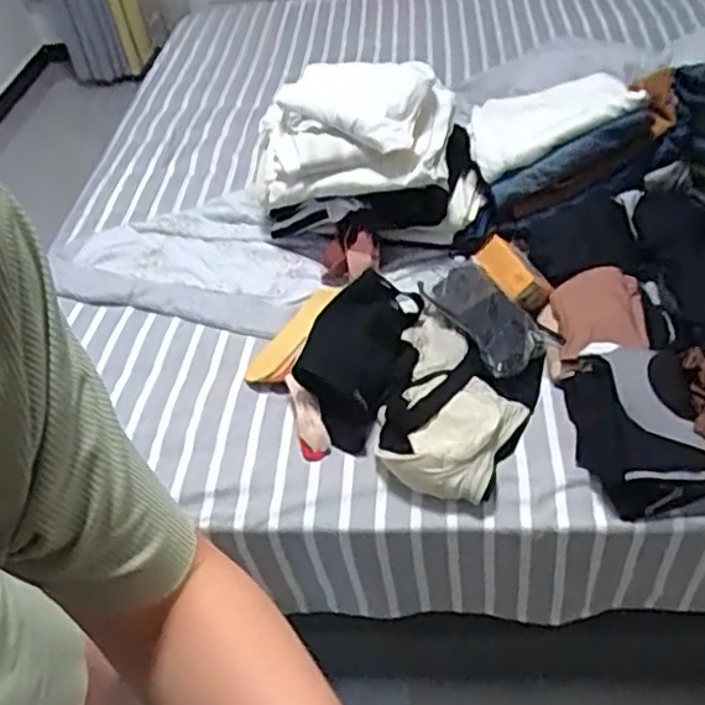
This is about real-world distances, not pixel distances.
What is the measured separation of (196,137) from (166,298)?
23.30 inches

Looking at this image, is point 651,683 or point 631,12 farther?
point 631,12

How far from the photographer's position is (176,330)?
1.156m

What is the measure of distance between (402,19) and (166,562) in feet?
6.570

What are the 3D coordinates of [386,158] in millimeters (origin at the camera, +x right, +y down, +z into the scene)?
(52, -296, 1099)

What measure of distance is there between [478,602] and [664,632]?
271 mm

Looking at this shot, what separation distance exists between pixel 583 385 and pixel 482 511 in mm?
220

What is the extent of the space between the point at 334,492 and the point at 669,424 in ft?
1.357

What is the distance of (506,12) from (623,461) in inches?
62.86

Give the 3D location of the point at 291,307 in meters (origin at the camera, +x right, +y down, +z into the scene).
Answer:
(-0.098, -0.072, 1.149)

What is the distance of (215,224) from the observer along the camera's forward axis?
1322mm

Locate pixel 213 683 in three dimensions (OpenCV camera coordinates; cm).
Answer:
(-5.9, 14.0, 30.4)

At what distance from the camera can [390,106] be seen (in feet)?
3.717

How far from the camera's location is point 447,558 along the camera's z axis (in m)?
0.918

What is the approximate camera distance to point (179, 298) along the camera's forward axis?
3.918 feet

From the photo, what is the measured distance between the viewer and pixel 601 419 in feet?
2.920

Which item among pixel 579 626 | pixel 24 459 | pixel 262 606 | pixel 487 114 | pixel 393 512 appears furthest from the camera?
pixel 487 114

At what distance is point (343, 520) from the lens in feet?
2.911

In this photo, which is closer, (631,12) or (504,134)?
(504,134)

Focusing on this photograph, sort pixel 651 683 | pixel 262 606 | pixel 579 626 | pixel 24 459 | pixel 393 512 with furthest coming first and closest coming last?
pixel 651 683, pixel 579 626, pixel 393 512, pixel 262 606, pixel 24 459

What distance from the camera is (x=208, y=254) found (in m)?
1.274

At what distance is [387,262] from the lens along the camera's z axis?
1228 mm

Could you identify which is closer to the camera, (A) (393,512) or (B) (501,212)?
(A) (393,512)
